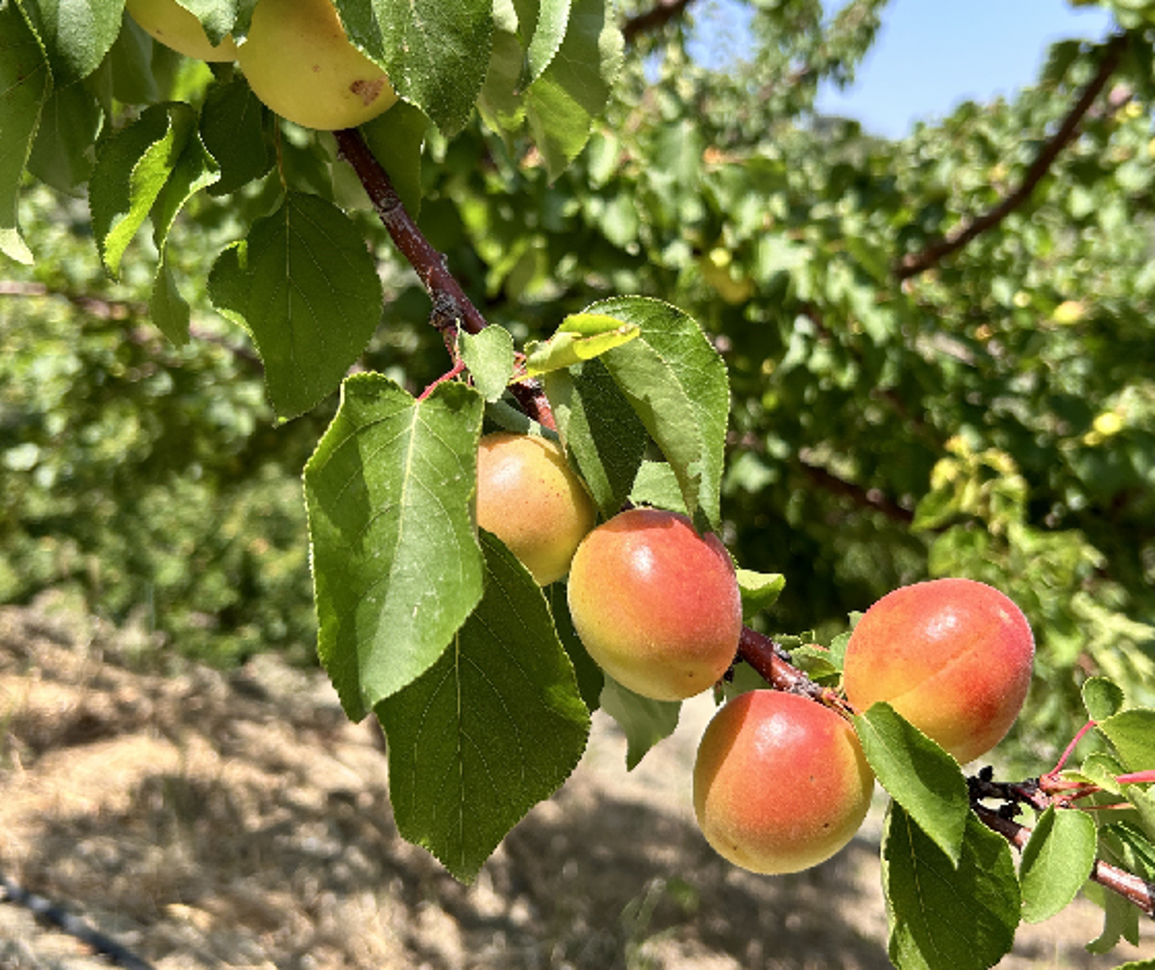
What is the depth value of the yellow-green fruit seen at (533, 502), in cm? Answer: 32.1 centimetres
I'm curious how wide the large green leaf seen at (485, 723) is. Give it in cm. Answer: 4.9 centimetres
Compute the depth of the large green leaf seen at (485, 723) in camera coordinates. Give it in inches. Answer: 12.6 inches
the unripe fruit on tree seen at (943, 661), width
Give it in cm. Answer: 4.8 centimetres
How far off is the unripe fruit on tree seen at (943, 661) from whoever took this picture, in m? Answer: 0.326 metres
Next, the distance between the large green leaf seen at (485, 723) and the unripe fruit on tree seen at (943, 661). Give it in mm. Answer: 118 millimetres
